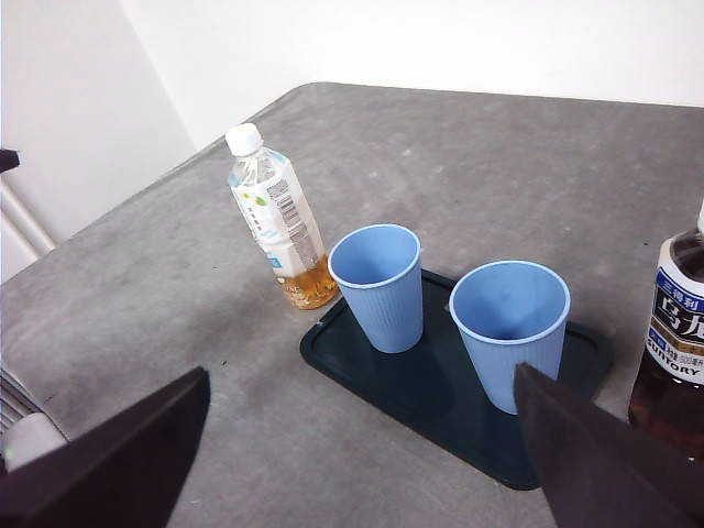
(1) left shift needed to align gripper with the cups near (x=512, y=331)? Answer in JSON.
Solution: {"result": false}
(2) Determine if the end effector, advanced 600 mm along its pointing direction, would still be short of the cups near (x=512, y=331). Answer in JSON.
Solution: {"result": false}
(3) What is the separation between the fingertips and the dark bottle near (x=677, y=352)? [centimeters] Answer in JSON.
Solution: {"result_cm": 24}
